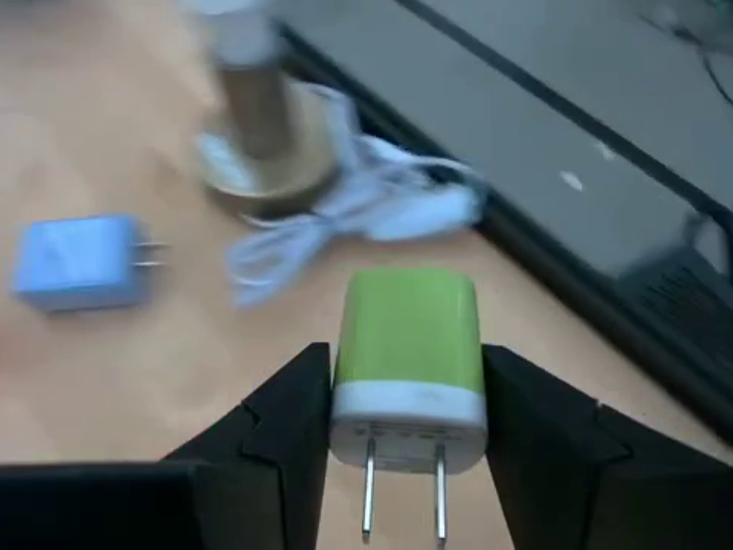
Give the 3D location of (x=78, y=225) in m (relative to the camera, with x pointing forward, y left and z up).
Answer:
(0.257, 0.153, 0.026)

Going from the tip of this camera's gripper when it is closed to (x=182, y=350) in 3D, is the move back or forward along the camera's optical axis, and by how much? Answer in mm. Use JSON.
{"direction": "forward", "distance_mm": 147}

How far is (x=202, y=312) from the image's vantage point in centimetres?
26.8

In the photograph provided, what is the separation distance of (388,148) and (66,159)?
0.682 ft

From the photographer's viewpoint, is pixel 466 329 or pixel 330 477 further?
pixel 330 477

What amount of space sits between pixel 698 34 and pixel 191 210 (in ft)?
3.84

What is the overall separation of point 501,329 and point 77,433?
0.733ft

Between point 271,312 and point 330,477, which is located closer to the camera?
point 330,477

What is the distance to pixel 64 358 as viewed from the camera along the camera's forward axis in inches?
9.87

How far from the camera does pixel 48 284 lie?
0.24 metres

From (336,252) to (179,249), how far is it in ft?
0.30

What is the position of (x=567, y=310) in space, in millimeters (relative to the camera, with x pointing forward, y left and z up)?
(282, -113, -20)

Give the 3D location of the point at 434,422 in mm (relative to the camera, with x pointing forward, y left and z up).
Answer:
(80, -11, -24)

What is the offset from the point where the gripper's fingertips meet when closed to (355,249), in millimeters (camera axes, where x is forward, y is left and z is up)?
(183, 14, 34)

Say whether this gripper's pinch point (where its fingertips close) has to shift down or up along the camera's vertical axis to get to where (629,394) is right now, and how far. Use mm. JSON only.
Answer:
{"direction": "down", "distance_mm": 44}

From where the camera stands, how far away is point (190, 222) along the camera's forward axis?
11.57 inches

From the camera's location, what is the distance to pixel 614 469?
0.06 meters

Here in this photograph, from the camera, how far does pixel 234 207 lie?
284mm

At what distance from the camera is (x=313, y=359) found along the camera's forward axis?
0.304 feet

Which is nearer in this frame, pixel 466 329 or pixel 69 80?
pixel 466 329

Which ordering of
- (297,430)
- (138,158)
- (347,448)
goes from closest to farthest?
(297,430) < (347,448) < (138,158)

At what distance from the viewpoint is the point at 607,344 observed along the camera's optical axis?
0.897 feet

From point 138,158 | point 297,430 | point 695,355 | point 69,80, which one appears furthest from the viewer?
point 69,80

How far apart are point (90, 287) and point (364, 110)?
19.3cm

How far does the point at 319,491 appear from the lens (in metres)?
0.09

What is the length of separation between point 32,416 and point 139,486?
25.7cm

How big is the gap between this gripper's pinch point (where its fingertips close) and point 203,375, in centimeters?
17.2
